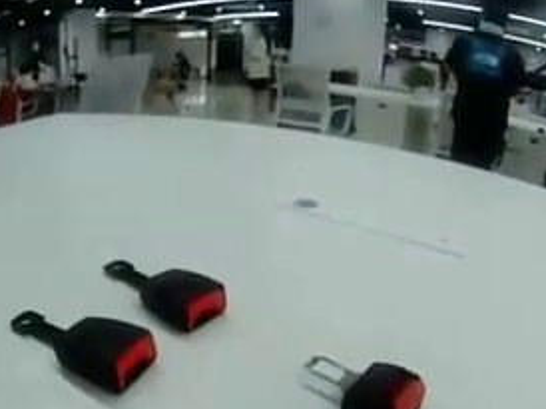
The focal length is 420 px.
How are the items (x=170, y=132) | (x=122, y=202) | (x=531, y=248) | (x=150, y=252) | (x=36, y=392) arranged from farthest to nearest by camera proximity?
(x=170, y=132) > (x=122, y=202) > (x=531, y=248) > (x=150, y=252) > (x=36, y=392)

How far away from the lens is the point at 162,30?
605.1 centimetres

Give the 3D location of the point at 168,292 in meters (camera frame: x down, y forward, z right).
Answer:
(0.076, 0.360, -0.093)

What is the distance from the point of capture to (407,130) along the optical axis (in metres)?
3.231

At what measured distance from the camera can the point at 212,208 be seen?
64.4 cm

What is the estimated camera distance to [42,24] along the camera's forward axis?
5.285 meters

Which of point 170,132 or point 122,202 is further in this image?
point 170,132

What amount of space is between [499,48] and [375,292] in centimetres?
283.0

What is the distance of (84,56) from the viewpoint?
223.28 inches

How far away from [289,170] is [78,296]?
54.1cm

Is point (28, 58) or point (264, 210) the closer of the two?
point (264, 210)

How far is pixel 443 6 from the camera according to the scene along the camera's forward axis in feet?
16.517

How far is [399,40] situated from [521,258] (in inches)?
224.92

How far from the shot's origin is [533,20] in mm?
4529

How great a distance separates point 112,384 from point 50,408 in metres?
0.053

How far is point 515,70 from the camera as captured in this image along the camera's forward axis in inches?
99.66

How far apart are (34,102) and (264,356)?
4879 mm

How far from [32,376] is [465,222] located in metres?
0.634

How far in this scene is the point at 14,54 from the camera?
5.170 meters

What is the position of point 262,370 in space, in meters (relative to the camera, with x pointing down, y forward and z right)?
(0.126, 0.306, -0.008)

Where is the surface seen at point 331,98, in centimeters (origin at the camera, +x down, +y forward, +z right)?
(-92.4, 354.9, 50.1)

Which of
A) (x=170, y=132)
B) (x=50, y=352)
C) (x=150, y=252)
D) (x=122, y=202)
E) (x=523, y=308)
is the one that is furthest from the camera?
(x=170, y=132)

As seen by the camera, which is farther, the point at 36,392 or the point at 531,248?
the point at 531,248
